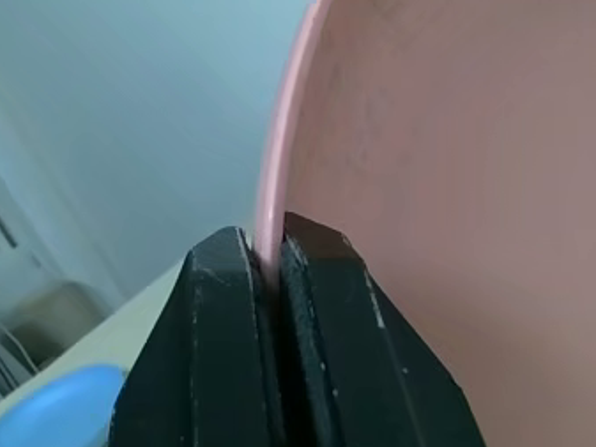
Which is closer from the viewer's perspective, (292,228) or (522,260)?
(292,228)

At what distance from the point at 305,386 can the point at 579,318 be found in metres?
0.09

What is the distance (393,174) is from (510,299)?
0.03 metres

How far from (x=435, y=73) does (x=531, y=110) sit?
2.3 centimetres

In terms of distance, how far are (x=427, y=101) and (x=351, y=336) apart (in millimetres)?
68

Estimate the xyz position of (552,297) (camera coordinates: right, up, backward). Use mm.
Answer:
(46, -14, -137)

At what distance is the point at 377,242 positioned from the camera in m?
0.12

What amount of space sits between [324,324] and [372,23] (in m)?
0.06

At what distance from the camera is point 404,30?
121mm

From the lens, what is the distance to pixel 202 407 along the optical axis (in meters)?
0.06

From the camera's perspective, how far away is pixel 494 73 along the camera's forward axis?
0.442ft

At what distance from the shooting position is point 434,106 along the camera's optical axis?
12.9cm

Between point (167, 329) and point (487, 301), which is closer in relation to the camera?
point (167, 329)

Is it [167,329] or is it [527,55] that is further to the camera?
[527,55]

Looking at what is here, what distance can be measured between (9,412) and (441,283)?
2.366 ft

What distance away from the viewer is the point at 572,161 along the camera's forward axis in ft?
0.47

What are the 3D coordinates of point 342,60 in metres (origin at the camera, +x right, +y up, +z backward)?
(0.007, 0.026, -0.112)

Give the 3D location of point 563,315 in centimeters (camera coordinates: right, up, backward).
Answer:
(4.8, -1.7, -13.8)

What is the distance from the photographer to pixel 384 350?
70 mm

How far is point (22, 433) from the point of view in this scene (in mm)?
709

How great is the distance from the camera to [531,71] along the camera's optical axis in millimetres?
139
